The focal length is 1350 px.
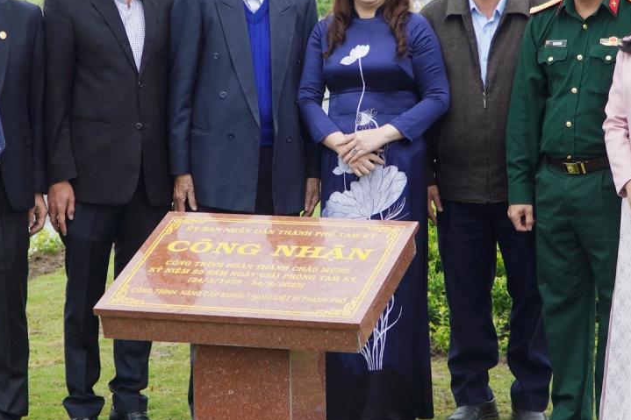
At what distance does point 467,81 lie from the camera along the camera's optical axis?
5.07 m

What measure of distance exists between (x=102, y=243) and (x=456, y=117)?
1411mm

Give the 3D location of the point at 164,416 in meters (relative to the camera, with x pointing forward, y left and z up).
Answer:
(5.46, 0.61, -0.83)

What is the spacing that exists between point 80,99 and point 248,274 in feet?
3.93

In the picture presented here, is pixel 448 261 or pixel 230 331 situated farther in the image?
pixel 448 261

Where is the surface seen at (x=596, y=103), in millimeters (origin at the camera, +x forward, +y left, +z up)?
(4693, -987, 373)

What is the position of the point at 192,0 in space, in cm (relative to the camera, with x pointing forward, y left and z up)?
(504, 46, 79)

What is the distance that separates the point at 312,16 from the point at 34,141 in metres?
1.15

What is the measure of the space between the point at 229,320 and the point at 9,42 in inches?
61.1

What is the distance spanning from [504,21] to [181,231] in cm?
152

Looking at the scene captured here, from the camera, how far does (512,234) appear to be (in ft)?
16.8

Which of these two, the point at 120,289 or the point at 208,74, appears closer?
the point at 120,289

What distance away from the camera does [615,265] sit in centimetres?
472

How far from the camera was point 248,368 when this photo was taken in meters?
4.22

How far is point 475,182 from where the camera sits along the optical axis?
504 centimetres

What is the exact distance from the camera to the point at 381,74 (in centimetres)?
498

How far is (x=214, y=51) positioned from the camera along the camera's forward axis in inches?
198

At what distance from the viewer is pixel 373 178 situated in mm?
5010

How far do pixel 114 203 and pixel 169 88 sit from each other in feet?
1.59

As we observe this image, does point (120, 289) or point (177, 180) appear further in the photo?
point (177, 180)

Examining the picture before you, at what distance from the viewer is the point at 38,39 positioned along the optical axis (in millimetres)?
4960
